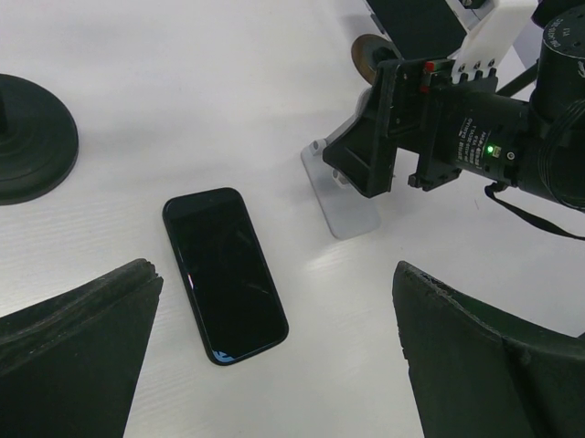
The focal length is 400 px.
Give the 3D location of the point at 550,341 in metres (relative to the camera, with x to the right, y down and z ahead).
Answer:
(0.048, 0.023, 0.074)

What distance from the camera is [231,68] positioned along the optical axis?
17.28 inches

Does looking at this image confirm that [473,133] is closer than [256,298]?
Yes

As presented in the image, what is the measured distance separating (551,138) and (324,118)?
0.286 m

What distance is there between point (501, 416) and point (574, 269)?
2.091 ft

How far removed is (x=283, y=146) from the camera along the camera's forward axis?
433 millimetres

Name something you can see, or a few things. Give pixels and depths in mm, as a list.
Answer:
- phone (225, 274): 345 mm

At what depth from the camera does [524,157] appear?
248mm

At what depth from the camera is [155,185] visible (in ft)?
1.167

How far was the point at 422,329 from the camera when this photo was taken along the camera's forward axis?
11.3 centimetres

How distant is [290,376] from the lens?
0.348 metres

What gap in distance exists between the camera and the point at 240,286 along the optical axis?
0.347 metres

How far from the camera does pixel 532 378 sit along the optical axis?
0.062m

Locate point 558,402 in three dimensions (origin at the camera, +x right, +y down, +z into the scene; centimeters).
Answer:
(3.8, 2.6, 5.6)

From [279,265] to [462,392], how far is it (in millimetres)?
299

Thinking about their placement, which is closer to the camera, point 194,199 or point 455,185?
point 194,199

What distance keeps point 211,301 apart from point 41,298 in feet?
0.415

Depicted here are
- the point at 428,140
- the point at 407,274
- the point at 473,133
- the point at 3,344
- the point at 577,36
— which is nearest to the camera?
the point at 3,344
